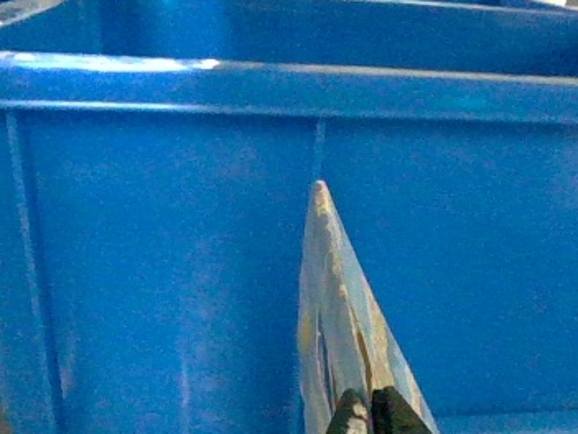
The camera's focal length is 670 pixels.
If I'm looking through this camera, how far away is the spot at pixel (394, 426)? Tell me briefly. About 8.3cm.
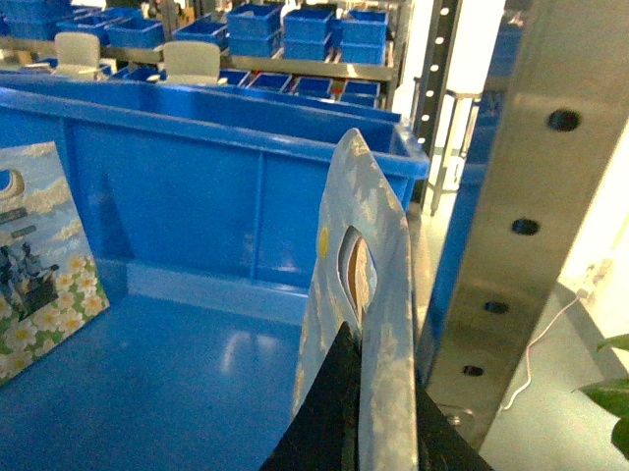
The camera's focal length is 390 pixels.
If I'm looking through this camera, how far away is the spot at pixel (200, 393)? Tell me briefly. About 29.9cm.
